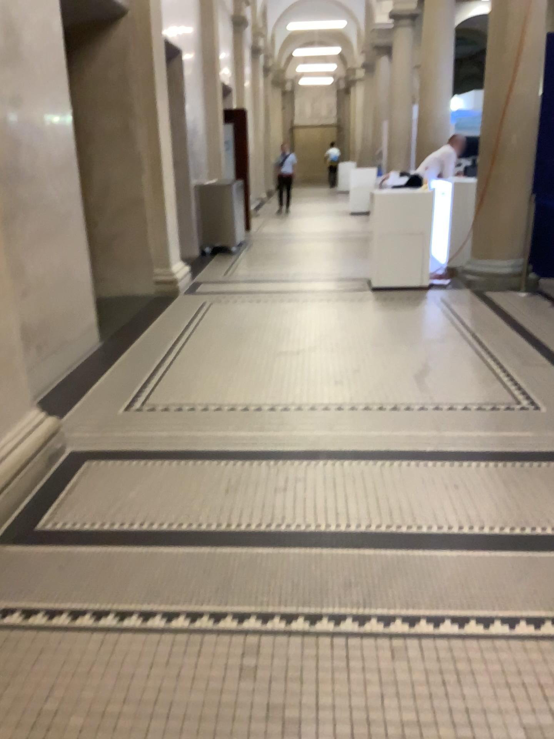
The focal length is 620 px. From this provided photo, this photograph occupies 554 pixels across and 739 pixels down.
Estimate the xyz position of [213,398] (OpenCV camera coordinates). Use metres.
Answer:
(-0.38, 0.23, 3.85)

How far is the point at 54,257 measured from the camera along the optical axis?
415cm

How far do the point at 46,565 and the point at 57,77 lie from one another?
329 centimetres

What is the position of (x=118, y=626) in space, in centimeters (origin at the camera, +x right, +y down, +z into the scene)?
(-50, 84, 198)

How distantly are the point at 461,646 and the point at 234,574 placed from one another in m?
0.80

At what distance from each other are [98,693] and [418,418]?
7.35 ft

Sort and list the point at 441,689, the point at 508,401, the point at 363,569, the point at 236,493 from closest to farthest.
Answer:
1. the point at 441,689
2. the point at 363,569
3. the point at 236,493
4. the point at 508,401

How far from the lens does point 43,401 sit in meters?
3.83

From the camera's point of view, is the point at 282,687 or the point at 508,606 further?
the point at 508,606

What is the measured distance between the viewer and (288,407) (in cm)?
369

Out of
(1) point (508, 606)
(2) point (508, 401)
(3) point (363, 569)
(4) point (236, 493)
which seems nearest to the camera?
(1) point (508, 606)

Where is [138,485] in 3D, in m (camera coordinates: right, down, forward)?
(-0.63, 0.57, 2.85)

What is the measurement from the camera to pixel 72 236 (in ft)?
15.0

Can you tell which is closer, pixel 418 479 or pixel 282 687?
pixel 282 687

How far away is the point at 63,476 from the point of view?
2.93m

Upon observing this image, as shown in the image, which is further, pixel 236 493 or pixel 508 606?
pixel 236 493

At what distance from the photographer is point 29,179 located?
3742 mm

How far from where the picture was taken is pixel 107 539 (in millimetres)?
2436

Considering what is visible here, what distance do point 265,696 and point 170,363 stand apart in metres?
2.94

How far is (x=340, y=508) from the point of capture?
2629 millimetres

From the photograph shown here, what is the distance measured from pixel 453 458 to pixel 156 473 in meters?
1.44

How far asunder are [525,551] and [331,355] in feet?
8.04

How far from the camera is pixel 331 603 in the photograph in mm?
2041
